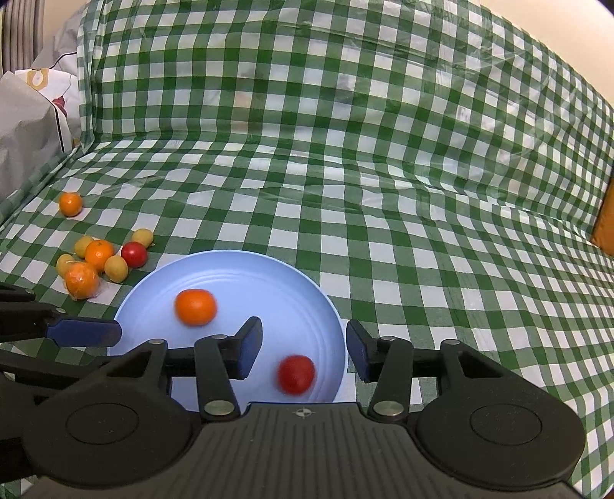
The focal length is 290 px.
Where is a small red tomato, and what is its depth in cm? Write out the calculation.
Pixel: (296, 374)
Endpoints: (276, 375), (316, 375)
Span in pixels = 316 - 276 = 40 px
Real span ≈ 3.0 cm
Depth = focal length · real span / span in pixels = 290 · 3.0 / 40 = 21.8 cm
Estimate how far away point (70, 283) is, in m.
0.211
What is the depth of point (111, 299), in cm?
23.9
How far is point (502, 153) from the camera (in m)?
0.473
